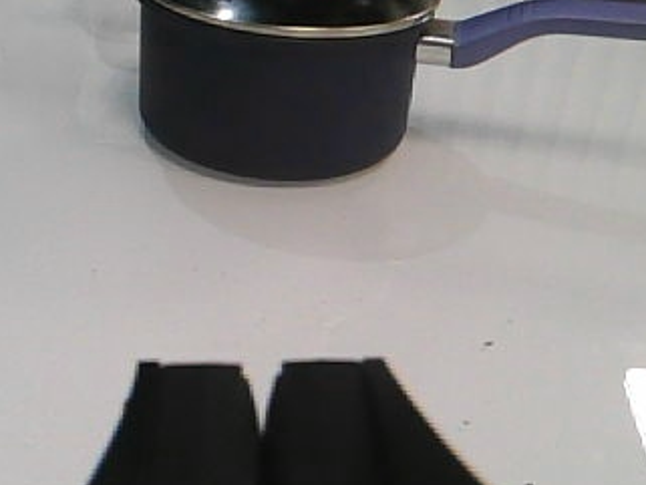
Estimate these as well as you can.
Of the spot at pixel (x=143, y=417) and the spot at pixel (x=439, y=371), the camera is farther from the spot at pixel (x=439, y=371).
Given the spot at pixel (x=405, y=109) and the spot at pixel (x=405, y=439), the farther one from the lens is the spot at pixel (x=405, y=109).
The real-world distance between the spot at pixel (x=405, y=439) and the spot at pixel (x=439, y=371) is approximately 31.8cm.
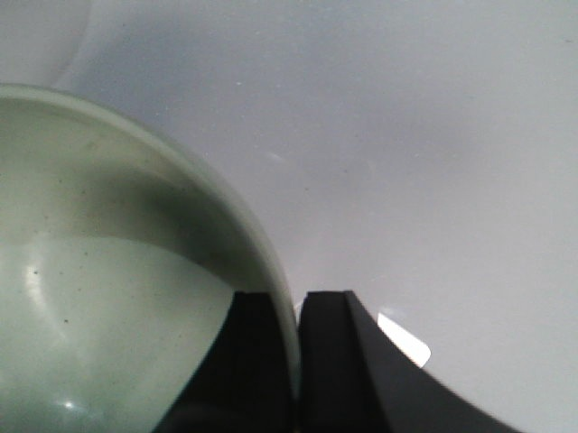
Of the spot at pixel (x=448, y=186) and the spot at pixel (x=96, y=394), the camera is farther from the spot at pixel (x=448, y=186).
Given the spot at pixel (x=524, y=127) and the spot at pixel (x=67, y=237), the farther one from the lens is the spot at pixel (x=524, y=127).
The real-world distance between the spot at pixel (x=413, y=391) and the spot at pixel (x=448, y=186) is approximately 14.3cm.
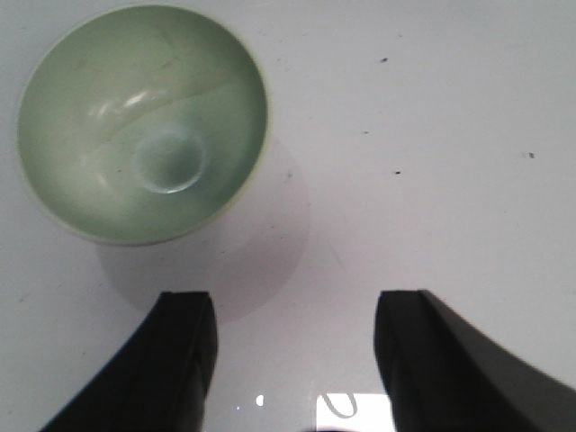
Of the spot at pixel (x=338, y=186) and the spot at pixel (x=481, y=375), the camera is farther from the spot at pixel (x=338, y=186).
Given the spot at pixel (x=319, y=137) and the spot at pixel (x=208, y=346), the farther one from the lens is the spot at pixel (x=319, y=137).
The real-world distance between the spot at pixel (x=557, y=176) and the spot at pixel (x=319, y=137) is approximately 15.7cm.
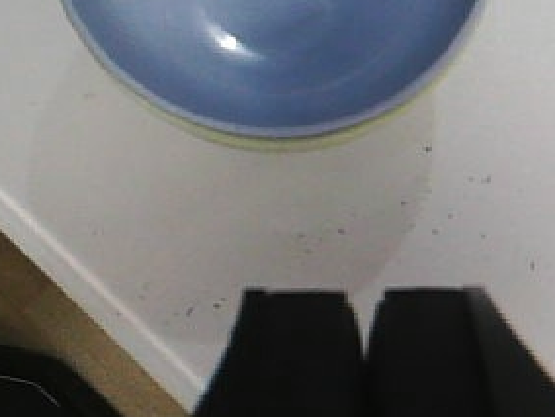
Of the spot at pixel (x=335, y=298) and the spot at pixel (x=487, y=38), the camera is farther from the spot at pixel (x=487, y=38).
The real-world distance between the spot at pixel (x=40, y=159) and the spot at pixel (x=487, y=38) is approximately 16.5cm.
